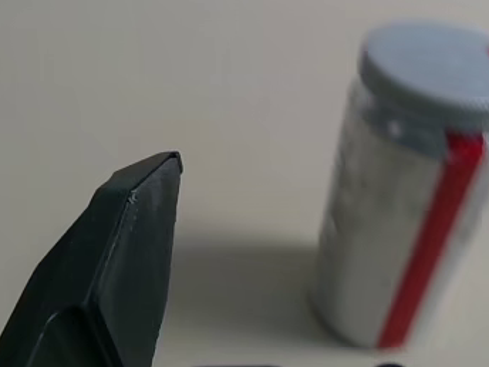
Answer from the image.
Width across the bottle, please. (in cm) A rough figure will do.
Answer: That'd be about 5 cm.
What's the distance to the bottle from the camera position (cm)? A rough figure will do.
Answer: Approximately 16 cm.
